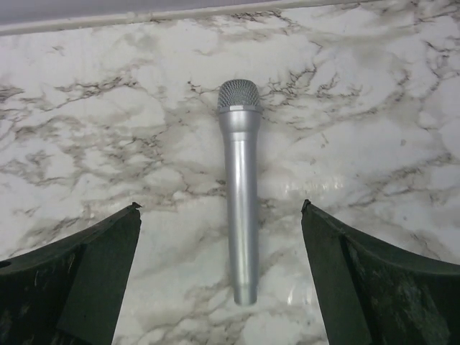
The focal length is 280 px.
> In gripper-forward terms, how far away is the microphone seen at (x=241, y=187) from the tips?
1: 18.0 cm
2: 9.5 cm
2
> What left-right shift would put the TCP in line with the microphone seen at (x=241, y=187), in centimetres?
1.6 cm to the right
